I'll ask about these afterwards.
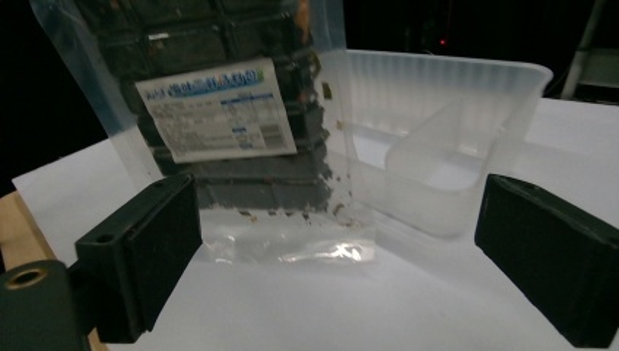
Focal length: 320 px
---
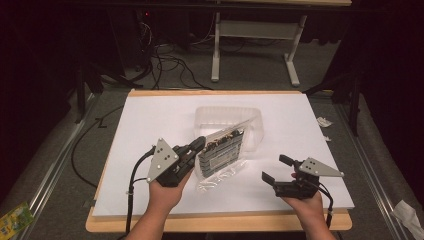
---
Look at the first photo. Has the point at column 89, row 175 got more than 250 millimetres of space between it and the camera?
yes
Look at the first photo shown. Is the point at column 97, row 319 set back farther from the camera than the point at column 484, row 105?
no
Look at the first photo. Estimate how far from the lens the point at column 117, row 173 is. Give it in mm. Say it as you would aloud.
four hundred four millimetres
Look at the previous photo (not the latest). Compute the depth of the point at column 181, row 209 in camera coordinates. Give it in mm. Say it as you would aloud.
eighty-six millimetres
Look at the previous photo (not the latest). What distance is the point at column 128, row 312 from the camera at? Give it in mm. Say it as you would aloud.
sixty-three millimetres
